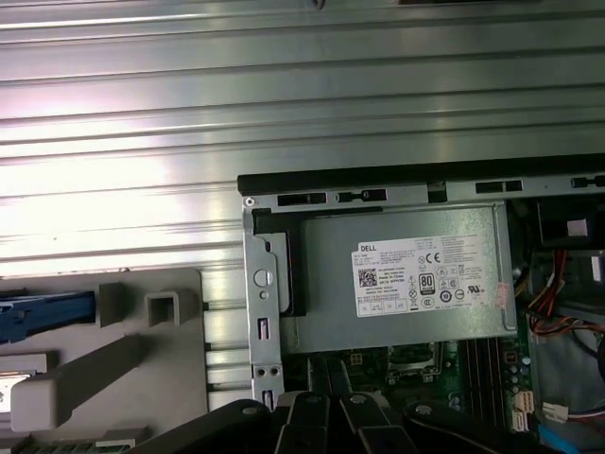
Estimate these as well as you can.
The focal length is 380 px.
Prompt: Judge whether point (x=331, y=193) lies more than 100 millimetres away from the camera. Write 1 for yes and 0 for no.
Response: 1

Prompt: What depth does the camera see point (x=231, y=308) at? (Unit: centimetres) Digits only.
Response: 37.0

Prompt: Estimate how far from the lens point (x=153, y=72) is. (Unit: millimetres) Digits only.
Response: 382

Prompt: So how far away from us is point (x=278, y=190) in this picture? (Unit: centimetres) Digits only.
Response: 20.7

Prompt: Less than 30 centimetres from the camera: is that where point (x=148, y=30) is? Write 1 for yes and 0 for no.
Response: 0

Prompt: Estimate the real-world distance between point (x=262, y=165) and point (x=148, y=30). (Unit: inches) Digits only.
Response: 7.3

